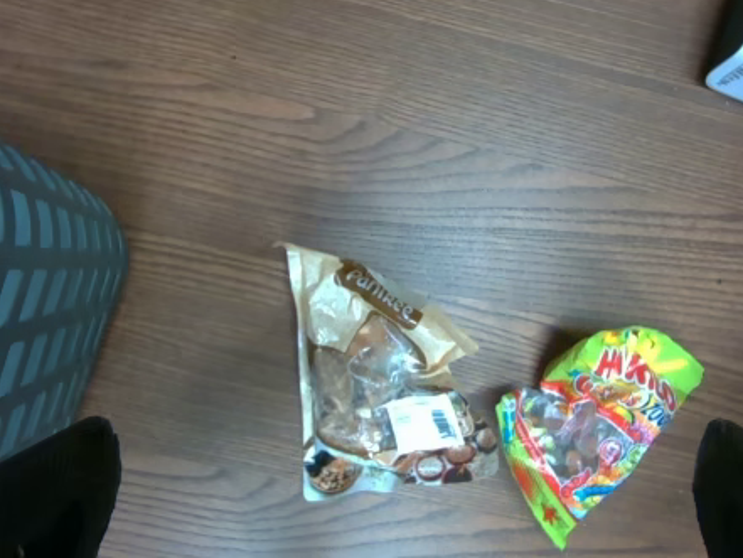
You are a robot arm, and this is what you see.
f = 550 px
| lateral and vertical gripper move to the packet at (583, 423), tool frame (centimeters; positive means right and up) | [13.4, -21.5] |
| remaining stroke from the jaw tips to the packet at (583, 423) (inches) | 9.3 |
